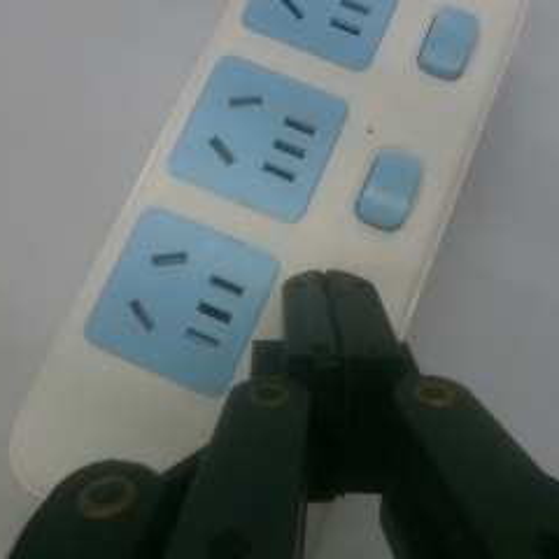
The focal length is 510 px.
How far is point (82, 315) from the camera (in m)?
0.11
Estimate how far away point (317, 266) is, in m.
0.11
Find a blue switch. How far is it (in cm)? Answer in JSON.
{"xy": [390, 187], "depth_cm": 11.1}
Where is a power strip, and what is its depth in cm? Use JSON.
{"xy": [301, 178], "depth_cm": 11.5}
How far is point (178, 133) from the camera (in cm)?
12.1
